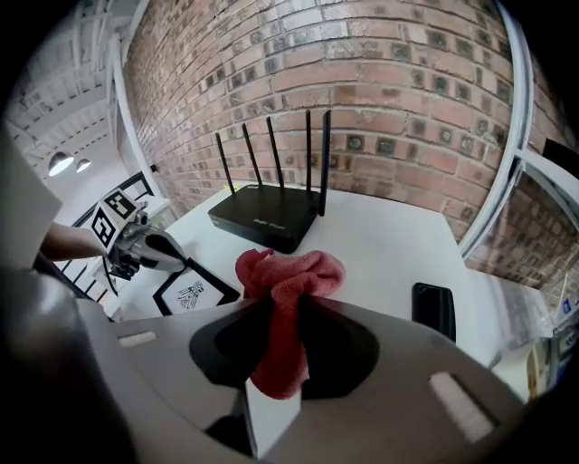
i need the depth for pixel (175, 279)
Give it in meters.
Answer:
That's 0.216 meters.
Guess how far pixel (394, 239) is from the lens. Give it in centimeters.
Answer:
I'd say 24.0 centimeters.
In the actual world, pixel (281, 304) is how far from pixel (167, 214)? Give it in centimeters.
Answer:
My estimate is 87.4 centimeters.
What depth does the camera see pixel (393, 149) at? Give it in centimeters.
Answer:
I'd estimate 27.1 centimeters.
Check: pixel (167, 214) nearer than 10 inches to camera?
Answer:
No
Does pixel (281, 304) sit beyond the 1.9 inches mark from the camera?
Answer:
Yes
